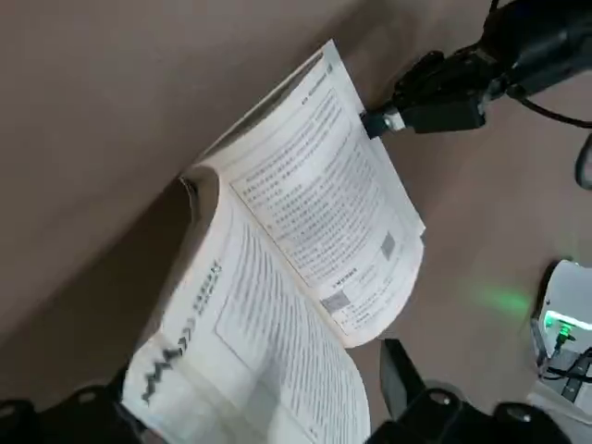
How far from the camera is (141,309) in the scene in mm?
239

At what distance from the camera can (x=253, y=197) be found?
25.5cm

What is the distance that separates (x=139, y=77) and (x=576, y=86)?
0.755 meters

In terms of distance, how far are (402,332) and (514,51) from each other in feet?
1.024

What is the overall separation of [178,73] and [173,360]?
182 mm

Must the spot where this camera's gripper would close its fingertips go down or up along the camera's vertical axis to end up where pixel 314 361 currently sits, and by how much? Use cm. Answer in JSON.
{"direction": "down", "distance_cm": 3.4}

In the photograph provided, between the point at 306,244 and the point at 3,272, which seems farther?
the point at 306,244

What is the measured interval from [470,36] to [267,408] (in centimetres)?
45.6

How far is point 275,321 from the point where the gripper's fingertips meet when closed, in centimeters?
4.5

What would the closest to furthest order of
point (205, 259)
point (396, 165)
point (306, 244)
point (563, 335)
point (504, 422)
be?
point (504, 422)
point (205, 259)
point (306, 244)
point (396, 165)
point (563, 335)

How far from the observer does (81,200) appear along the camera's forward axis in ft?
0.686

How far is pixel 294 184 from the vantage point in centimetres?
26.3

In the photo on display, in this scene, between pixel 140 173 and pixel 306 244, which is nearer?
pixel 140 173

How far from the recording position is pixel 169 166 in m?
0.236

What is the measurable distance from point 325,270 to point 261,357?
0.132 metres

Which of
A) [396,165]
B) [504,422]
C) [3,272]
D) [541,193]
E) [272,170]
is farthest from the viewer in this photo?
[541,193]

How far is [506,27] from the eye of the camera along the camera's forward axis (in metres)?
0.265

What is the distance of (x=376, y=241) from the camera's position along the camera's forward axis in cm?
31.9

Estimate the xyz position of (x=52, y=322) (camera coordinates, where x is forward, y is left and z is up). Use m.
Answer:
(0.209, 0.144, -0.056)

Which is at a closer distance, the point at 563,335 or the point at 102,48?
the point at 102,48

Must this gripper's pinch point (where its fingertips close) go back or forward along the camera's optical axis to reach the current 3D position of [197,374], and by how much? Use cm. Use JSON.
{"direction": "back", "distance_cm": 2.2}

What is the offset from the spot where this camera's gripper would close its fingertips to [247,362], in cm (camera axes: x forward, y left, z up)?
(0.8, 1.5, -1.1)

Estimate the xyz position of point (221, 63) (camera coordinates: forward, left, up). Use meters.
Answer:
(0.246, 0.052, 0.113)

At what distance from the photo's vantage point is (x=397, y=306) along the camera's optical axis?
0.334 meters

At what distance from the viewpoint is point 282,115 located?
0.245m

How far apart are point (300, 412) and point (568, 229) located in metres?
0.810

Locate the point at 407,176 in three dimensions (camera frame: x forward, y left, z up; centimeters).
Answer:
(38.9, -11.9, 5.5)
